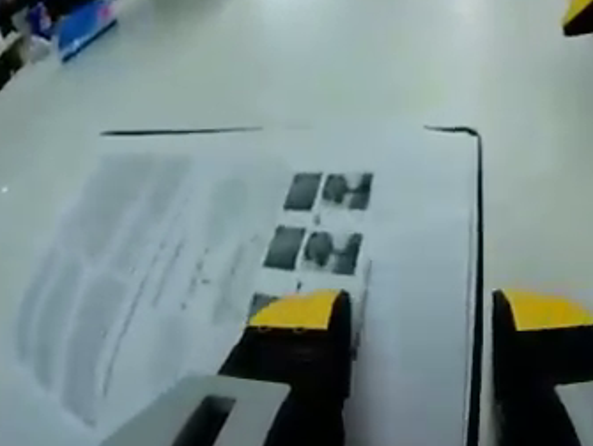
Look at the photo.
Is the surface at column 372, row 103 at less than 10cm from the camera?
no
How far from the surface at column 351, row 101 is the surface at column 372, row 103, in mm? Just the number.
15
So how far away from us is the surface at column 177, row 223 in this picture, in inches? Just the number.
7.7
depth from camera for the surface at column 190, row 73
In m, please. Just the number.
0.328
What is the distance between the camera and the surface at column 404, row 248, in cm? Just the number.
14.3
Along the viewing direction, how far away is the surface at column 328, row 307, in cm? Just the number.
10.7
